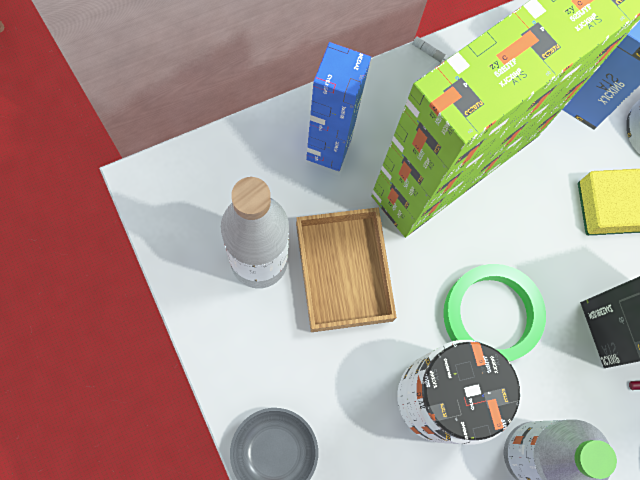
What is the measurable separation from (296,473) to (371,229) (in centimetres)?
26.1

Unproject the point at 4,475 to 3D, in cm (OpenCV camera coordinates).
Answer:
(-66.9, 49.9, 164.6)

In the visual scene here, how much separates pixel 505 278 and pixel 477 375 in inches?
6.82

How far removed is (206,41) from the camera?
53.92 inches

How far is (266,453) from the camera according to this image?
76.7 cm

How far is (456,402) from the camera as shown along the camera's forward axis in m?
0.655

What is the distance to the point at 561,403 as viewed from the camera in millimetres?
797

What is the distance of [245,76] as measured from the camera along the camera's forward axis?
5.136ft

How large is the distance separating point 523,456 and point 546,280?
0.653 ft

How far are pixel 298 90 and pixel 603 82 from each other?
1.056ft

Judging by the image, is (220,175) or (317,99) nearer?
(317,99)

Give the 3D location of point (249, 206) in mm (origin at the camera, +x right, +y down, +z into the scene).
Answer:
(-54, -26, 592)

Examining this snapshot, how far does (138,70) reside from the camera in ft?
4.460

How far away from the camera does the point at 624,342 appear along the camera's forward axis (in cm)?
74.7

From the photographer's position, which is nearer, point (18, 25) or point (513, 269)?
point (513, 269)

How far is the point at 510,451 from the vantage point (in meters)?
0.760

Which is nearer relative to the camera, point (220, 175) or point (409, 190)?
point (409, 190)
